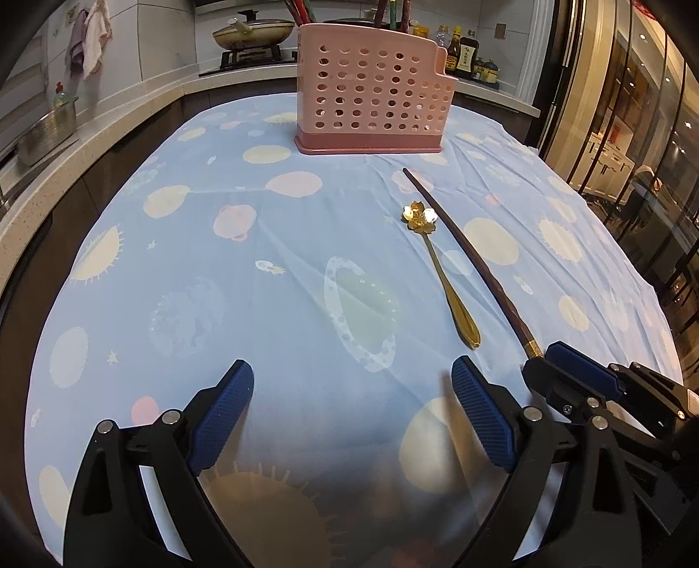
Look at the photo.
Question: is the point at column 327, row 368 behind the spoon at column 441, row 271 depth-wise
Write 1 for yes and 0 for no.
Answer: 0

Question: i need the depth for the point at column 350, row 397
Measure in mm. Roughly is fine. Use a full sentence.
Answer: Seen from the camera, the point at column 350, row 397 lies at a depth of 113 mm.

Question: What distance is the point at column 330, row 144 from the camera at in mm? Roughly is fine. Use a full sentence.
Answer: Along the camera's viewing axis, the point at column 330, row 144 is 262 mm out.

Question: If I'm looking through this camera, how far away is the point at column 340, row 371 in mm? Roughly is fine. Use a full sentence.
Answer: The range from the camera to the point at column 340, row 371 is 121 mm.

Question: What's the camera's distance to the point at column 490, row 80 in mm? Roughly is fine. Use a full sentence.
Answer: Looking through the camera, the point at column 490, row 80 is about 845 mm away.

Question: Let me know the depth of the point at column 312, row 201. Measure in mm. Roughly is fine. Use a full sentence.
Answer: The z-distance from the camera to the point at column 312, row 201 is 203 mm.

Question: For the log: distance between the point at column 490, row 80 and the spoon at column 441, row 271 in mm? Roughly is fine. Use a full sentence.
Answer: The vector from the point at column 490, row 80 to the spoon at column 441, row 271 has a length of 1287 mm.

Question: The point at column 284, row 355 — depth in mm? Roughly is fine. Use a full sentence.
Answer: From where the picture was taken, the point at column 284, row 355 is about 123 mm away.

